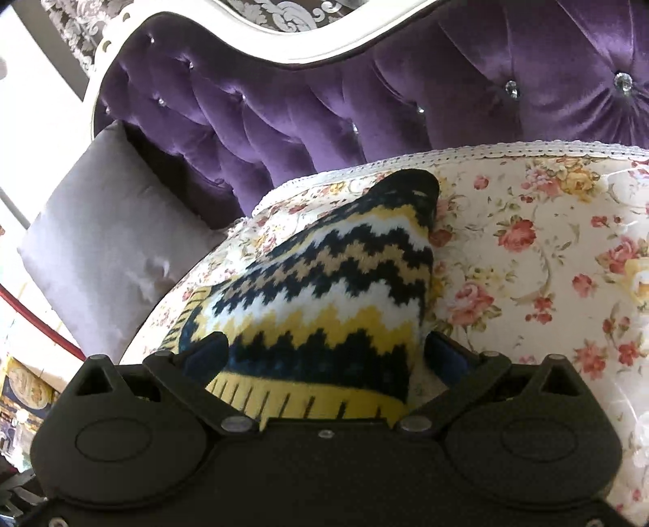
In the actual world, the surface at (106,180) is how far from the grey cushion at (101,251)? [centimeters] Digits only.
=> 13.0
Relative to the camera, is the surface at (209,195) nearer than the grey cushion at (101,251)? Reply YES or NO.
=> NO.
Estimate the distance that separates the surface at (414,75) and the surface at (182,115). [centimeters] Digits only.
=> 42.2
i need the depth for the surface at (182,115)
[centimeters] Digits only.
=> 44.5
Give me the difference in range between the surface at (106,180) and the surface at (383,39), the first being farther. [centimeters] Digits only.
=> 19.6
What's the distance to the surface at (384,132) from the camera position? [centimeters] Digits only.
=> 29.0
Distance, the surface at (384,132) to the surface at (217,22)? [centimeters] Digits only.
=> 33.3
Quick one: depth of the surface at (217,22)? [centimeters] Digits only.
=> 32.6
